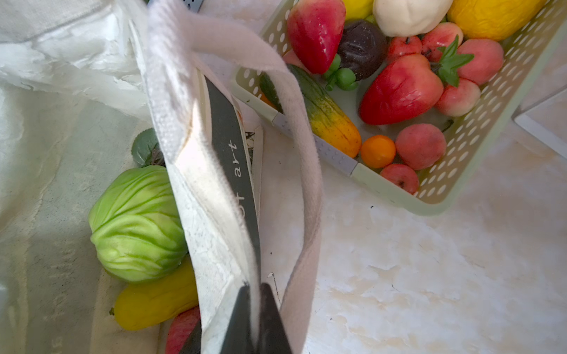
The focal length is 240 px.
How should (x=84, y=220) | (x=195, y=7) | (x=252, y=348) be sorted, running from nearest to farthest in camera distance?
(x=252, y=348) → (x=84, y=220) → (x=195, y=7)

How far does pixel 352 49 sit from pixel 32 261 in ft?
1.112

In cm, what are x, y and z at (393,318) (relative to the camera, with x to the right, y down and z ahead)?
(10.2, 12.6, 24.8)

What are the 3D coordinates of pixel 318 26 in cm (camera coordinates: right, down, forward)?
(3.1, -13.2, 21.9)

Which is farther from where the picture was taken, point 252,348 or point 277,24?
point 277,24

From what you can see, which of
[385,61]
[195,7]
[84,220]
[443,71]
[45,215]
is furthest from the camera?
[195,7]

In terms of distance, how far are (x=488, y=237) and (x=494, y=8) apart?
0.639 feet

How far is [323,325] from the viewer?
254mm

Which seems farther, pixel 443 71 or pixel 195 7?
pixel 195 7

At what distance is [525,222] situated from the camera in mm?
248

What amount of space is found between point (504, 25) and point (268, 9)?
26.2cm

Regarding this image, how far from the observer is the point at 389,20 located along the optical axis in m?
0.234

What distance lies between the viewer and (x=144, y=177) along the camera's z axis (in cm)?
19.4

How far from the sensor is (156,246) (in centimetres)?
18.2

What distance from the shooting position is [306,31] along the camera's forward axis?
22.4cm

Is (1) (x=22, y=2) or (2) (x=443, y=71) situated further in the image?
(2) (x=443, y=71)

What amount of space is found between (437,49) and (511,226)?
172mm

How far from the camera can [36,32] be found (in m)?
0.084

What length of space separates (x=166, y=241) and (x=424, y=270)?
0.241 m

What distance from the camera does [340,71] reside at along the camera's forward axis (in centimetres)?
25.3

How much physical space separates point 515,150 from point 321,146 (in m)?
0.201

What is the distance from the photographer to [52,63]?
4.12 inches

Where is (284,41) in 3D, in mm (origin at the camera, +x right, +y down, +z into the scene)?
(-1, -142, 257)
